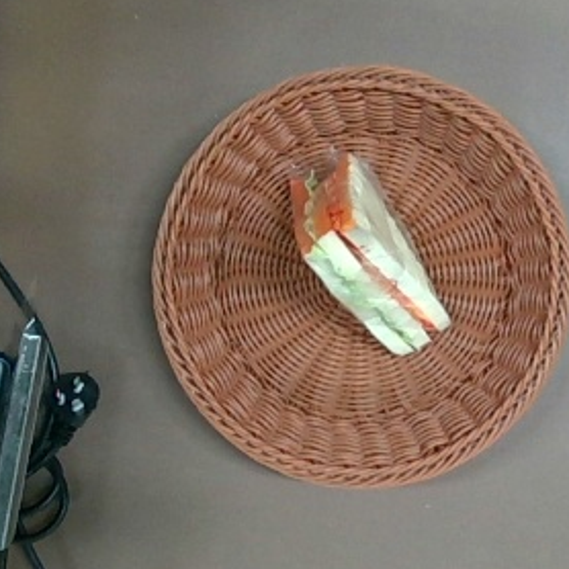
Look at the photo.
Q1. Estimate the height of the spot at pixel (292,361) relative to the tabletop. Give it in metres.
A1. It's 0.015 meters up.

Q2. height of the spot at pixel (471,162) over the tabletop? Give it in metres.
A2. Its height is 0.028 meters.

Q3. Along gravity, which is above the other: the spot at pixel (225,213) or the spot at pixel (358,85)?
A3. The spot at pixel (358,85) is higher.

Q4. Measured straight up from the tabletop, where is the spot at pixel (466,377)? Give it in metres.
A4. Its height is 0.019 meters.

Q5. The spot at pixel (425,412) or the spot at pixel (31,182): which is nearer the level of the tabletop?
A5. It's the spot at pixel (31,182).

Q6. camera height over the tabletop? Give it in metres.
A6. It's 0.604 meters up.

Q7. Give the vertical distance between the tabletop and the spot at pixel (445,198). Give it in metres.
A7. Its height is 0.018 meters.

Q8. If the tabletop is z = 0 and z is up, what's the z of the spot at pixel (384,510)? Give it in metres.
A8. It's 0.000 meters up.

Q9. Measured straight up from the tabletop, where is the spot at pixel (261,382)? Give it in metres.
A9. Its height is 0.017 meters.

